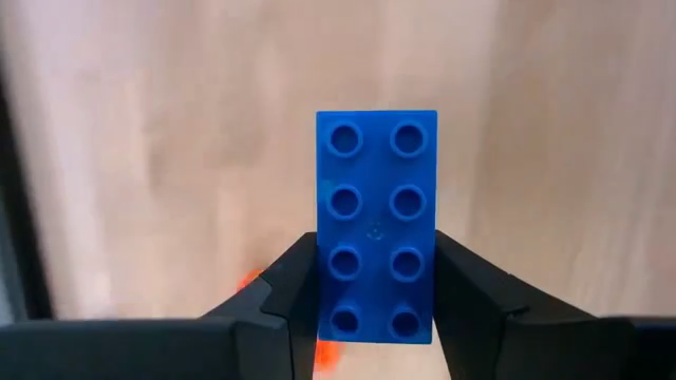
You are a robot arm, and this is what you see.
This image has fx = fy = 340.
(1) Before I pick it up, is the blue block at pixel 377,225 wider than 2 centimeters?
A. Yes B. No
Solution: A.
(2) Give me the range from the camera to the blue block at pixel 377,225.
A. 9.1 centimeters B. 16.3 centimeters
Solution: A.
